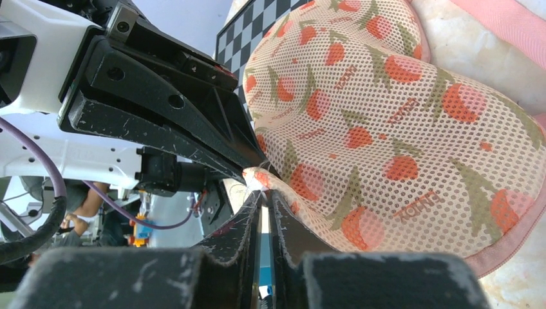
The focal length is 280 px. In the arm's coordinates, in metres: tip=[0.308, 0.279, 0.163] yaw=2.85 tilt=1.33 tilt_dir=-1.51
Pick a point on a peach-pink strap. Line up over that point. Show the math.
Peach-pink strap: at (503, 15)
Spot straight below the gripper: (311, 199)
Error right in the picture ≈ 0.089 m
Error up in the picture ≈ 0.127 m
Picture right, in the arm's axes = (cos(yaw), sin(yaw)) = (cos(2.85), sin(2.85)) = (-0.958, 0.287)
Picture up, in the arm's axes = (-sin(yaw), cos(yaw)) = (-0.287, -0.958)
Move = error right × picture right + error up × picture up = 0.089 × (-0.958, 0.287) + 0.127 × (-0.287, -0.958) = (-0.122, -0.096) m
Target = tip + move = (0.308, 0.279) + (-0.122, -0.096) = (0.186, 0.183) m
Distance to move = √((-0.122)² + (-0.096)²) = 0.155 m
Lined up before moving (within 0.02 m)? 0.155 ≥ 0.02, so no
